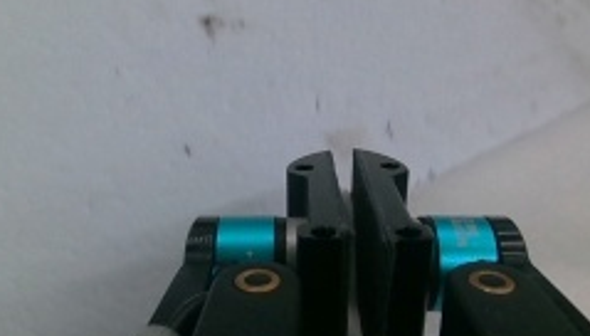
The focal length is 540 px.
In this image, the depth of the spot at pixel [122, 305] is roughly 10.4cm.
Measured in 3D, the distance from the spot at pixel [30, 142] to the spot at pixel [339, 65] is 8.4cm.
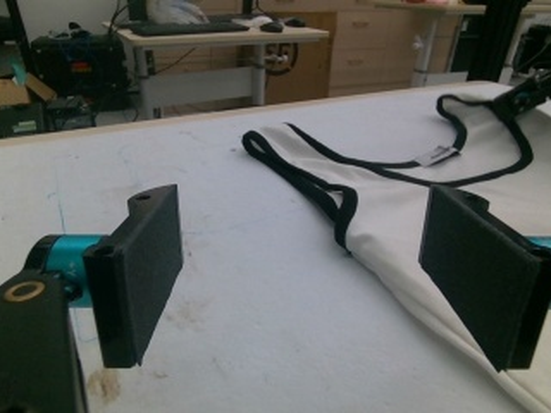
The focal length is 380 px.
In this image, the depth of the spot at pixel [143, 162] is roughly 30.9cm.
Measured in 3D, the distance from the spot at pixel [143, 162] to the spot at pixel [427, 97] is 41.1cm.
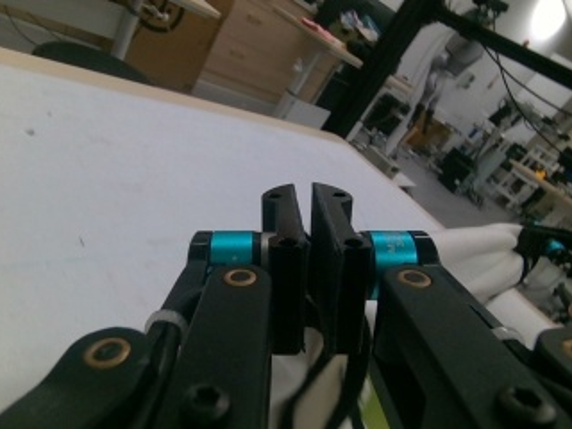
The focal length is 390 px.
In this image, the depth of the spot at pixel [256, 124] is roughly 51.0cm.
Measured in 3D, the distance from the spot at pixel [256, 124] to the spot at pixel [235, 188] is 20.0cm.
